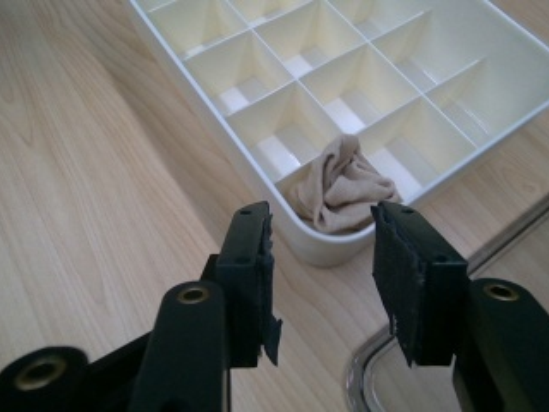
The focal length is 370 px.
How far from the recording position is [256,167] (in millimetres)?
191

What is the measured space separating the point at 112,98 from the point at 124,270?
14.5cm

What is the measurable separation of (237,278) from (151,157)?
0.768 ft

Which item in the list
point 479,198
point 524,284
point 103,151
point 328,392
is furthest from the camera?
point 103,151

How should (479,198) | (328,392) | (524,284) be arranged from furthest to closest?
(479,198)
(524,284)
(328,392)

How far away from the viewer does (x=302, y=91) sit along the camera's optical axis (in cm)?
26.1

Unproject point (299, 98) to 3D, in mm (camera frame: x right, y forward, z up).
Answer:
(18, 269, 78)

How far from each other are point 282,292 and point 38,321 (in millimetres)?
154

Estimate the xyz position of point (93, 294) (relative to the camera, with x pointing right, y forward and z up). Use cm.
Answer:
(-11.7, 24.5, -5.7)

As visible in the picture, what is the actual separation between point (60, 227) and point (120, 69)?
14.3 cm

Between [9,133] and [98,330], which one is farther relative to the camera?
[9,133]

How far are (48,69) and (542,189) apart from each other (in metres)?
0.408

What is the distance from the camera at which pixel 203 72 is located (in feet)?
0.942

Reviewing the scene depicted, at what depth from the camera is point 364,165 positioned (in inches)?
9.89

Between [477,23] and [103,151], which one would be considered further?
[103,151]

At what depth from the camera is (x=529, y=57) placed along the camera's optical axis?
0.231 meters

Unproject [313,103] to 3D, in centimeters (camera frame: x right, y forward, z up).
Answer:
(2.7, 25.9, 7.1)

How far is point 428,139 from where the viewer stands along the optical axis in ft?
0.874

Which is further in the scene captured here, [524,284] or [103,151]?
[103,151]

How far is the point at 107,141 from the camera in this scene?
291mm

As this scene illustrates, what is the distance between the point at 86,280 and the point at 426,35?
0.315m

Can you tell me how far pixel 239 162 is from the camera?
0.234m

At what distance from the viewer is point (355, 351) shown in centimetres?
22.8
